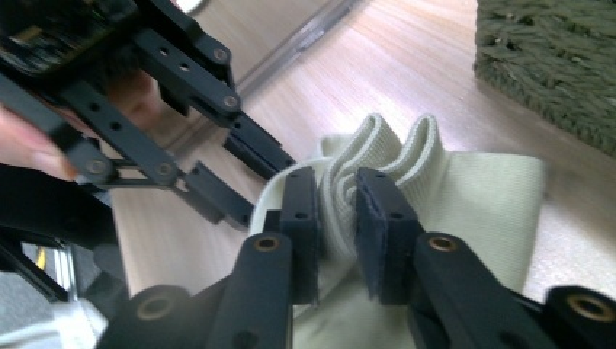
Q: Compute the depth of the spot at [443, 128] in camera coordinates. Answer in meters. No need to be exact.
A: About 0.13 meters.
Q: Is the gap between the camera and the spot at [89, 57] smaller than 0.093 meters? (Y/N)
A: N
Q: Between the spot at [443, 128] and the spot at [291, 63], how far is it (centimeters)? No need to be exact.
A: Close to 10 centimeters.
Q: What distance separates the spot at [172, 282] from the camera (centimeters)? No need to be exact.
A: Estimated at 16 centimeters.
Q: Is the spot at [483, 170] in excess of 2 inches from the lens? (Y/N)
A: Y
